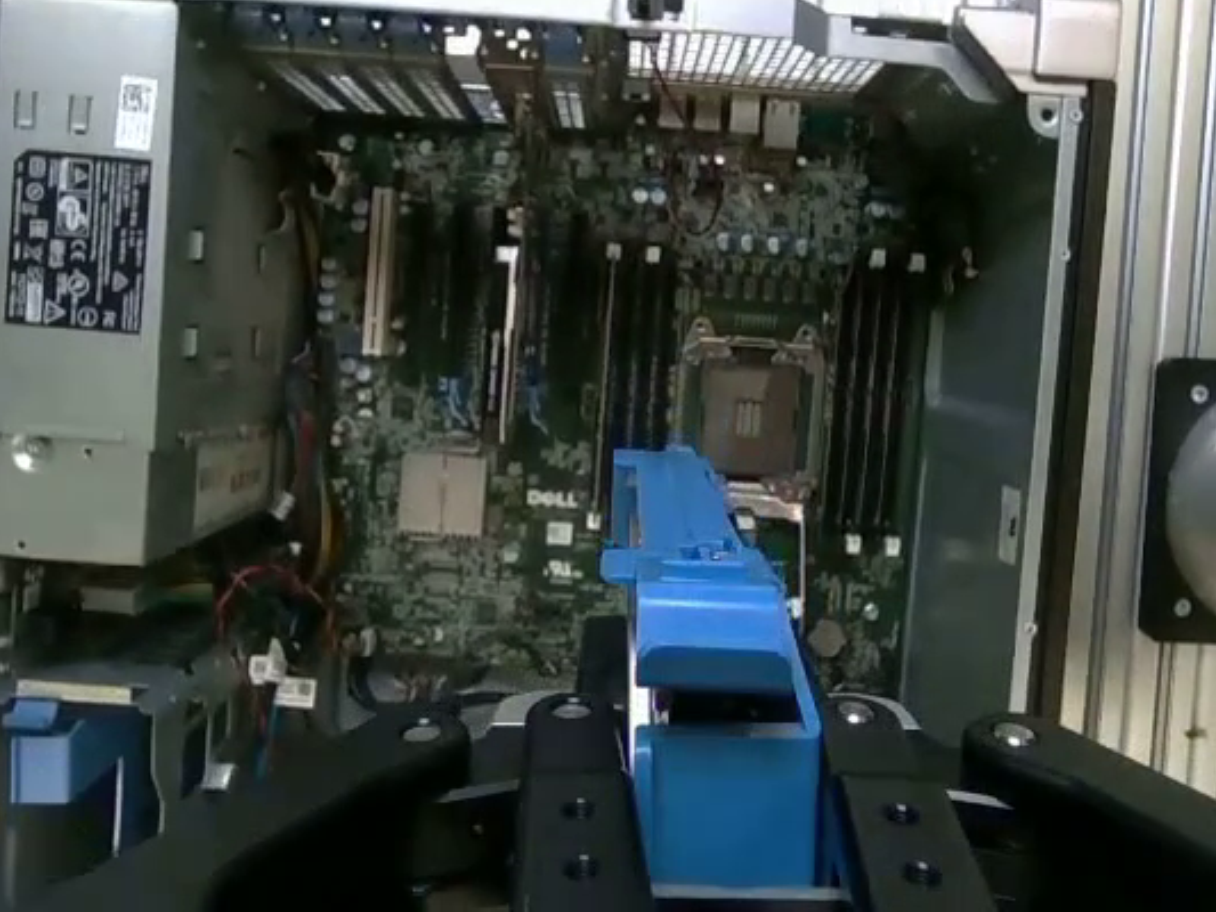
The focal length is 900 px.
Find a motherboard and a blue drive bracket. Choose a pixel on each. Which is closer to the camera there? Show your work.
Motherboard: at (580, 318), depth: about 46.9 cm
Blue drive bracket: at (728, 751), depth: about 9.9 cm
Compare the depths: 9.9 < 46.9
Closer to the camera: blue drive bracket
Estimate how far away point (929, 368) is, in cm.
47.1
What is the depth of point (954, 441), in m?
0.43
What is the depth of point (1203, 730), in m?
0.51
